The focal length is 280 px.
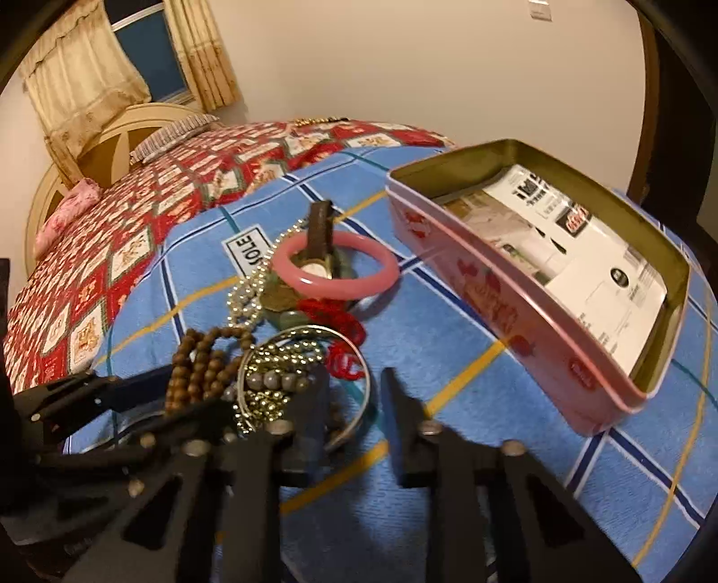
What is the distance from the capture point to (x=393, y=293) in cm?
16.3

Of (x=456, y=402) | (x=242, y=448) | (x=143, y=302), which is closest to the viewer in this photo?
(x=242, y=448)

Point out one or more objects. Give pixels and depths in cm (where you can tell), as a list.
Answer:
- cream headboard (107, 148)
- striped pillow (172, 132): 115.0 cm
- silver bangle (359, 372)
- printed paper sheet (579, 265): 14.5 cm
- open pink tin (515, 305): 10.9 cm

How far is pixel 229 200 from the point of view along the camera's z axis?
0.311m

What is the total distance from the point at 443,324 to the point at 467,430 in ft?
0.196

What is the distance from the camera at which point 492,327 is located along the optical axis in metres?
0.134

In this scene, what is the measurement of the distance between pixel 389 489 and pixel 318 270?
12.1cm

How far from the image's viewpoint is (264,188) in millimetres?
266

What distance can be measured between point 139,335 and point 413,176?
239mm

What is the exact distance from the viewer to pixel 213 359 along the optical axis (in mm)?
133

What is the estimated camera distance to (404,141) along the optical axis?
0.377 metres

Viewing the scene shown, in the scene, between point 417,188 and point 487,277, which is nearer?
point 487,277

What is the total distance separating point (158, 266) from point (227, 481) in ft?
0.730

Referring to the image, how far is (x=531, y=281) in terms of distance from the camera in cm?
9.6

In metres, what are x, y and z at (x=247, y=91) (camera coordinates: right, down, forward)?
(-0.806, -1.683, 1.546)

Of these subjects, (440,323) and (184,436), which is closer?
(184,436)

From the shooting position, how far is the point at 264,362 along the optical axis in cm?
13.1

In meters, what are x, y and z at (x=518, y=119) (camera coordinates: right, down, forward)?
(0.717, -0.804, 0.809)
